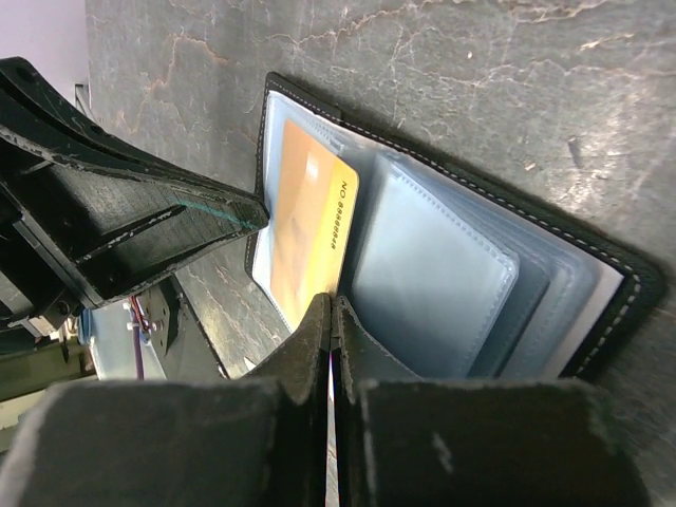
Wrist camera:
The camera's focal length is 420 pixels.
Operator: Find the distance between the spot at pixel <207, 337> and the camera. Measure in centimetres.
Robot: Roughly 30.2 cm from the viewpoint.
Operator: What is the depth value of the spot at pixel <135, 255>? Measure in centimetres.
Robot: The spot at pixel <135, 255> sits about 18.3 cm away.
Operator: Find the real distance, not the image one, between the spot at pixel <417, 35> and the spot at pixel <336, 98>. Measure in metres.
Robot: Straight line: 0.040 m.
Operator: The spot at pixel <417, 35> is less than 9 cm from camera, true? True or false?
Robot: false
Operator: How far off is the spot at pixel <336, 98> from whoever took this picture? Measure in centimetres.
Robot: Maybe 15.1 cm.
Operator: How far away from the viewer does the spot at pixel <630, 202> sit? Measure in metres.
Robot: Its depth is about 0.086 m.
